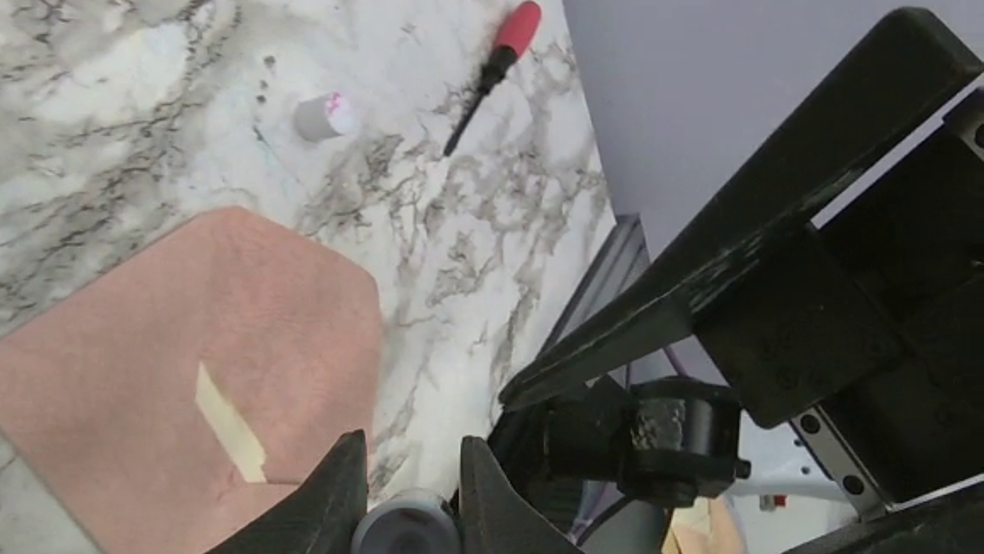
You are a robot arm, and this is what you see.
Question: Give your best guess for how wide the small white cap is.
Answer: about 2.0 centimetres

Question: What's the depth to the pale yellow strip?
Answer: about 28.6 centimetres

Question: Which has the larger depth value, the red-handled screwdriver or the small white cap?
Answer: the red-handled screwdriver

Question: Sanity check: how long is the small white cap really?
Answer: about 3.0 centimetres

